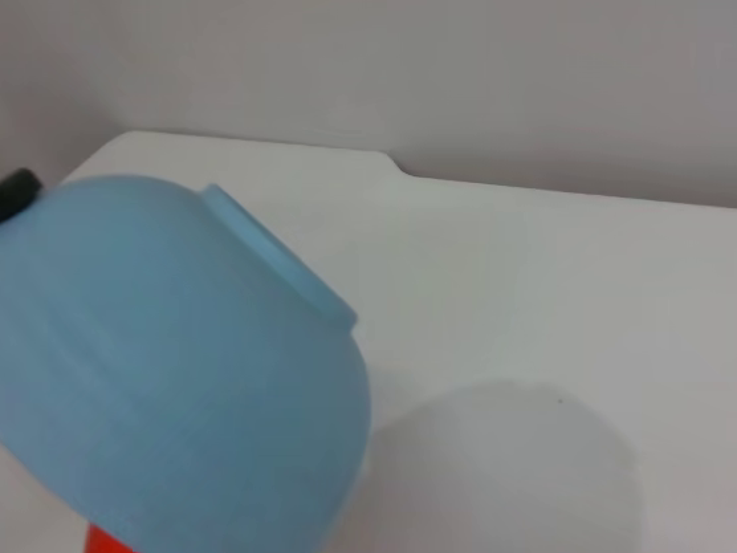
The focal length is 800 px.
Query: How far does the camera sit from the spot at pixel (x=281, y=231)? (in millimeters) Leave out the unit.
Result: 599
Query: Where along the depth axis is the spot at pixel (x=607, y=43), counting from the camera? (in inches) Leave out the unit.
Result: 17.3
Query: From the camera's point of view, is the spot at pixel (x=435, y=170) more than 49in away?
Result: no
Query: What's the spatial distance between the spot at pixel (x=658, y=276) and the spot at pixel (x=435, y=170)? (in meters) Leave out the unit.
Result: 0.229
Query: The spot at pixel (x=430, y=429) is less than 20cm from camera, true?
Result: no
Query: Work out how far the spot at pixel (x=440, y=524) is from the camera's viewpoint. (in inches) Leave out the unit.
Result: 14.0
